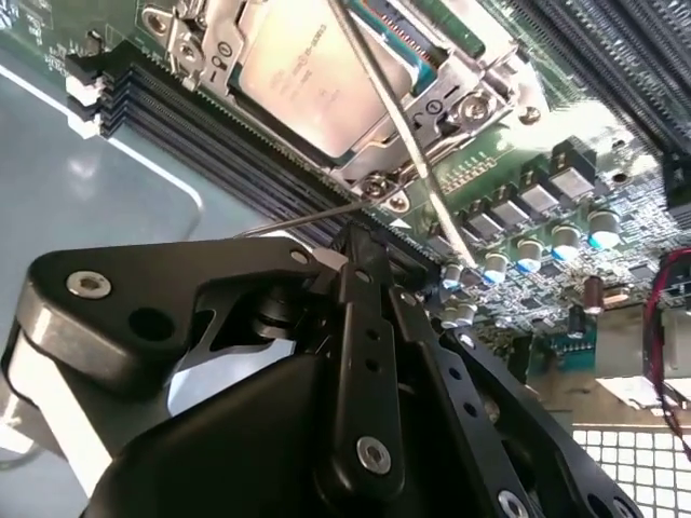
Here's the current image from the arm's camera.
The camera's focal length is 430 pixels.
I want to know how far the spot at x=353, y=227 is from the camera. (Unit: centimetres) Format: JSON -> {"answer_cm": 14.6}
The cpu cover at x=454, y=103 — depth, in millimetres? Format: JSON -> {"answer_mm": 107}
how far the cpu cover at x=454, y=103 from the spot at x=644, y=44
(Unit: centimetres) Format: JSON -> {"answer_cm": 4.0}
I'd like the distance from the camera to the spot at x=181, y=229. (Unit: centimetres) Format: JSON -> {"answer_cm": 17.7}
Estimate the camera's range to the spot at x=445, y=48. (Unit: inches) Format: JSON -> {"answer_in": 3.9}
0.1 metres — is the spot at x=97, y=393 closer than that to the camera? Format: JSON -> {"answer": true}
